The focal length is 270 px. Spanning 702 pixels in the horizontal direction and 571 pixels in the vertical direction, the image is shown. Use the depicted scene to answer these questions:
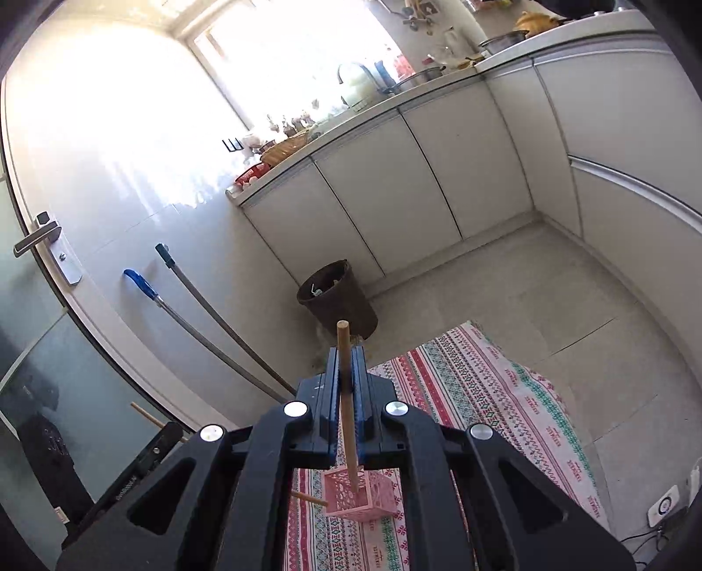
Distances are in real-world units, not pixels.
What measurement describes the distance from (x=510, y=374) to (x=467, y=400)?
8.7cm

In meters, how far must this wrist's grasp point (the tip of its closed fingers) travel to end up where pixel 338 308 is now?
0.893

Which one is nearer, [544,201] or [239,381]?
[239,381]

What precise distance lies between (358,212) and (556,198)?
80.8cm

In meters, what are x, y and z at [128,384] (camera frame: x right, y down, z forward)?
(-0.412, 0.179, 0.366)

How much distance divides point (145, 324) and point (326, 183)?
82.8 centimetres

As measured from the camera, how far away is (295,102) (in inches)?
52.82

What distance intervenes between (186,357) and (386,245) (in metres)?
0.893

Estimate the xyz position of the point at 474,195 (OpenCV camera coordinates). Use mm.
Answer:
(535, -396, 992)

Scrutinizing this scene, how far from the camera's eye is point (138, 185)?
0.624 meters

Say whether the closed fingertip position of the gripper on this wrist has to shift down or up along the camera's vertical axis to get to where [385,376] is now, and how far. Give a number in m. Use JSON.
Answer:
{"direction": "down", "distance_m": 0.144}

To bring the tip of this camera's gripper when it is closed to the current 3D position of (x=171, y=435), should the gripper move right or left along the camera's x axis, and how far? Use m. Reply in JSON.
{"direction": "left", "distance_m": 0.151}

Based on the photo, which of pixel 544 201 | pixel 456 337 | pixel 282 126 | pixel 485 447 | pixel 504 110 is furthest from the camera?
pixel 282 126

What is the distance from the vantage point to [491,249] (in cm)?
109.2

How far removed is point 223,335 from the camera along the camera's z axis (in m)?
0.769

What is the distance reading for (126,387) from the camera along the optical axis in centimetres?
35.7

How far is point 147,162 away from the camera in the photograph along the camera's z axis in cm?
67.3

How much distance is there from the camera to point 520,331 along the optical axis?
2.327ft

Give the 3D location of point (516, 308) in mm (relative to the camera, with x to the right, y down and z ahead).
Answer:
(572, 62, 779)

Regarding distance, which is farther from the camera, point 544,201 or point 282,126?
point 282,126

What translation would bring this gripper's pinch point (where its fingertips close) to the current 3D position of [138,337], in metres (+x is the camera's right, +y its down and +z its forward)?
(-0.497, 0.075, 0.371)

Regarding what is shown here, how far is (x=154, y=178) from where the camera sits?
2.284 ft

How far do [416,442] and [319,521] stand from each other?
18.27 inches

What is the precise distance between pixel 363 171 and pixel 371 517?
106.0cm

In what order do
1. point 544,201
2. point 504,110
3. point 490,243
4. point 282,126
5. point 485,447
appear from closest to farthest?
point 485,447 < point 504,110 < point 544,201 < point 490,243 < point 282,126

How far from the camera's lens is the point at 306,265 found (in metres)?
1.243
